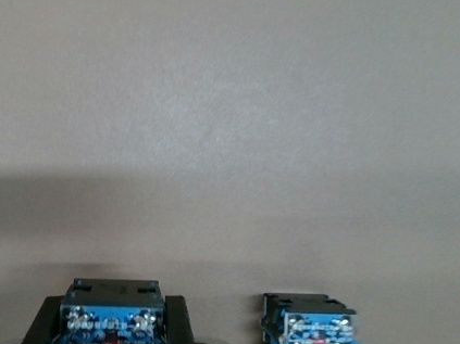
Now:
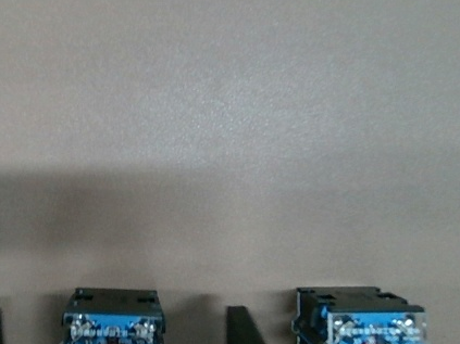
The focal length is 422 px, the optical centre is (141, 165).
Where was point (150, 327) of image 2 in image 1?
[151, 318]
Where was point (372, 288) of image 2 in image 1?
[322, 295]
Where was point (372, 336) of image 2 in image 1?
[317, 331]
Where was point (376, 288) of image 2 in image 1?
[326, 295]
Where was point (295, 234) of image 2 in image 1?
[265, 251]
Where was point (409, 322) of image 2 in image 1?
[345, 322]
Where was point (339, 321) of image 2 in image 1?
[293, 319]
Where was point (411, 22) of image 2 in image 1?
[362, 89]
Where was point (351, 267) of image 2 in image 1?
[307, 278]
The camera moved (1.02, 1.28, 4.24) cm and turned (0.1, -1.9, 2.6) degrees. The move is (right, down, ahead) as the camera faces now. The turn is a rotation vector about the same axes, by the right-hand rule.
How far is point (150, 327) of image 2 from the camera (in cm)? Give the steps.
Same point in image 1: (151, 318)
Lens distortion: small
Corrected for the turn = (151, 318) rotated by (-0.1, 1.9, -2.6) degrees = (172, 318)
Shift in x = 172 - 150 = 22 px
Pixels from centre = 172 - 141 = 31 px
Depth = (focal length × move right - pixels from centre × move ahead) / shift = (422 × 1.02 - 31 × 4.24) / 22 = (430.44 - 131.44) / 22 = 299 / 22 = 13.6 cm
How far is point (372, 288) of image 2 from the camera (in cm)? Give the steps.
Same point in image 1: (322, 295)
Lens distortion: small
Corrected for the turn = (322, 295) rotated by (-0.1, 1.9, -2.6) degrees = (345, 289)
Shift in x = 345 - 372 = -27 px
Pixels from centre = 345 - 141 = 204 px
Depth = (focal length × move right - pixels from centre × move ahead) / shift = (422 × 1.02 - 204 × 4.24) / (-27) = (430.44 - 864.96) / (-27) = -434.52 / (-27) = 16.1 cm
